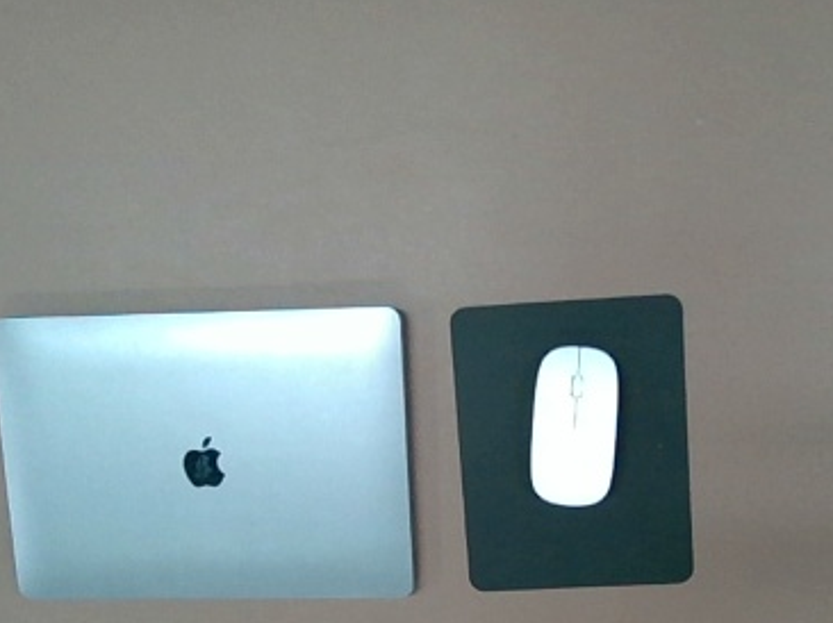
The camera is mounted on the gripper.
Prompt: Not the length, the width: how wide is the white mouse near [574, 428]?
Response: 5.9 centimetres

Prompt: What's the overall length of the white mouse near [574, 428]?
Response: 11.3 centimetres

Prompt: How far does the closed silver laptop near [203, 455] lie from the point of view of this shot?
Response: 64.5 centimetres

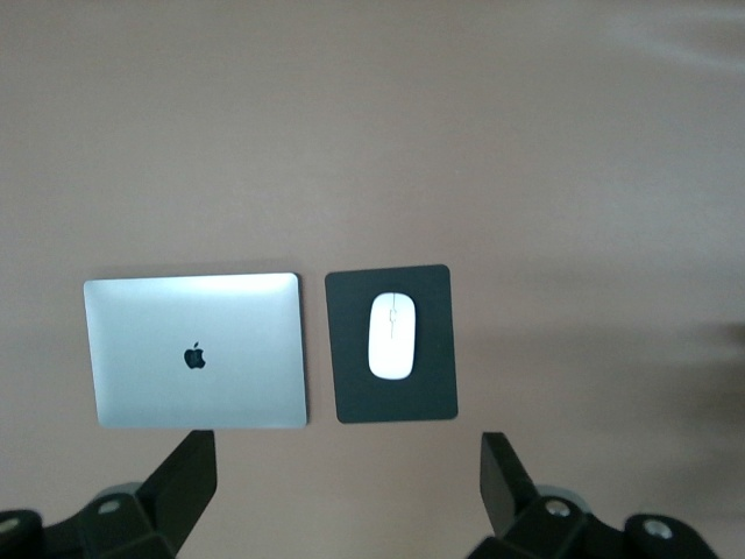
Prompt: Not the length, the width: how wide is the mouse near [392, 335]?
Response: 5.9 centimetres

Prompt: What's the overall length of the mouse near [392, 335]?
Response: 11.4 centimetres

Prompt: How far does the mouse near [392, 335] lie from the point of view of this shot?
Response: 58.4 centimetres

